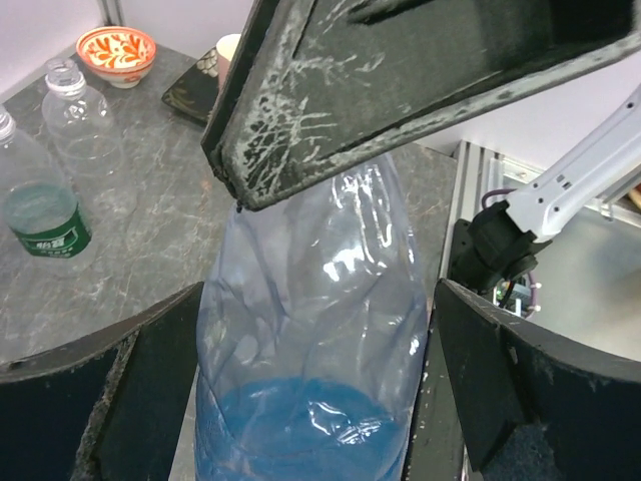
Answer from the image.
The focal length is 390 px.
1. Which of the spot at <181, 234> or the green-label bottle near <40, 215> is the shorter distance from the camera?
the green-label bottle near <40, 215>
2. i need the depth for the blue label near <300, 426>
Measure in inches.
3.8 inches
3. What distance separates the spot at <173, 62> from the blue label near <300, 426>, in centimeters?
77.6 centimeters
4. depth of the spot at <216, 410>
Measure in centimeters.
10.1 centimeters
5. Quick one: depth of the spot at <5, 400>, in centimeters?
5.3 centimeters
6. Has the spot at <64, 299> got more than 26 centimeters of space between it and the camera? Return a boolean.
true
